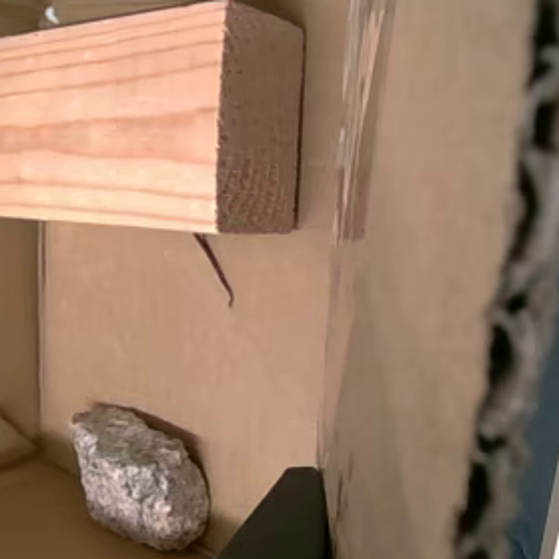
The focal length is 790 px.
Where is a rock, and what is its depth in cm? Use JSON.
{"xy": [145, 485], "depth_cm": 28.1}
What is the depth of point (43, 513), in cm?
31.5
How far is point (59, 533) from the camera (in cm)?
30.2
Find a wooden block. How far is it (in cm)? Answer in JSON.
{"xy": [149, 117], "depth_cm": 21.6}
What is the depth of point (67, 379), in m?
0.333
